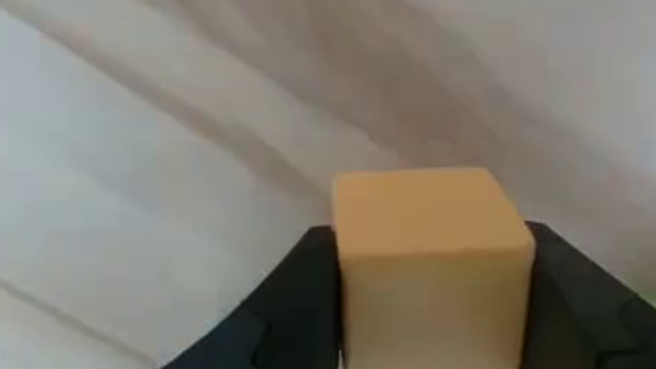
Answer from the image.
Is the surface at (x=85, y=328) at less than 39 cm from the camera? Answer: yes
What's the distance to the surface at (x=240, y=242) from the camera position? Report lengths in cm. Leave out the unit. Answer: 15.2
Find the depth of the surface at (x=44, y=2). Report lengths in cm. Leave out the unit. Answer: 13.8
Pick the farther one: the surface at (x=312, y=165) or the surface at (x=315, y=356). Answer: surface at (x=312, y=165)
